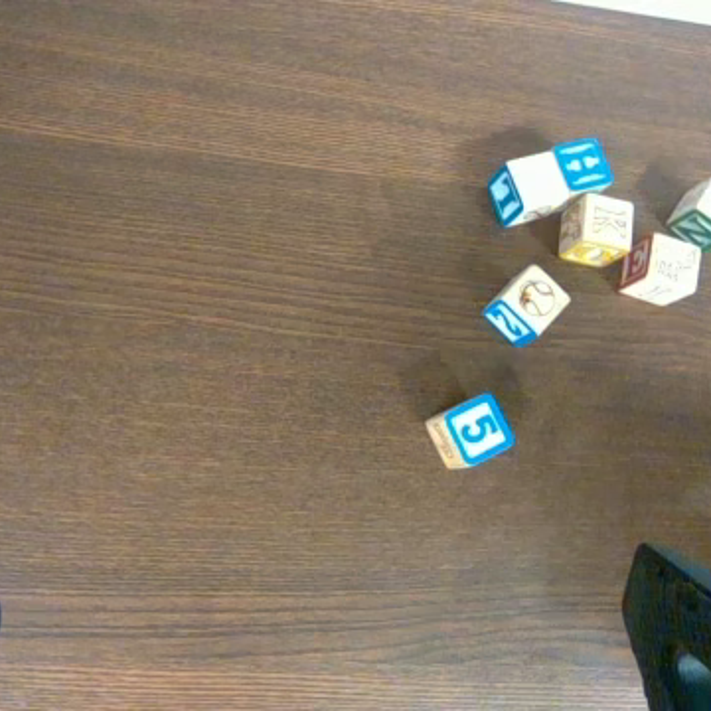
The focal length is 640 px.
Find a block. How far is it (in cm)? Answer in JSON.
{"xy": [532, 299], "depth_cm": 35.4}
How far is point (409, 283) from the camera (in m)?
0.379
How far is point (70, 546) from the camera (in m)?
0.322
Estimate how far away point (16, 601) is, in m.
0.313
